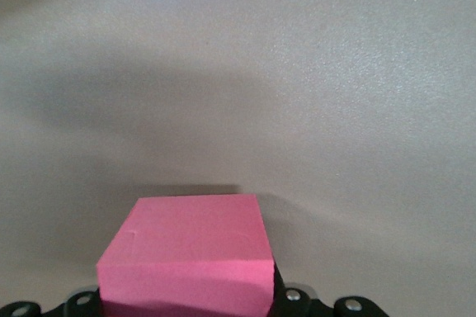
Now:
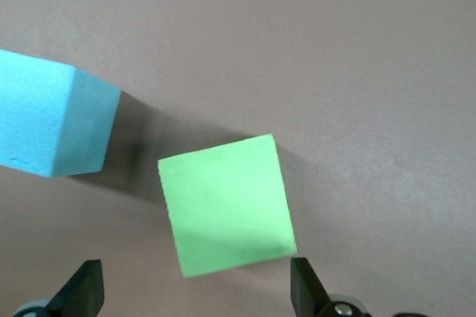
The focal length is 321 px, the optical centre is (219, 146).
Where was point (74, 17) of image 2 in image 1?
out of view
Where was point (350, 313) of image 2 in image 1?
on the gripper
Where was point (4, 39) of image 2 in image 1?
out of view
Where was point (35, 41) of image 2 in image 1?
out of view
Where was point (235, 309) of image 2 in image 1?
out of view
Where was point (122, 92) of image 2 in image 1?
out of view
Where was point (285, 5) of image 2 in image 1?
out of view
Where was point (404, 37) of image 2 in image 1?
out of view
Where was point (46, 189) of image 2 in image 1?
out of view
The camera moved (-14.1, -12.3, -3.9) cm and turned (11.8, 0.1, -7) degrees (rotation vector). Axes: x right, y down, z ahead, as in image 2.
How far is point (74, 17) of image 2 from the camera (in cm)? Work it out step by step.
Match in image 1: out of view, so can't triangulate
Estimated depth ≈ 22.8 cm
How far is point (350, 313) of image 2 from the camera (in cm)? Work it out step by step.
Match in image 1: it moves with the camera, so can't triangulate
Estimated depth ≈ 10.2 cm
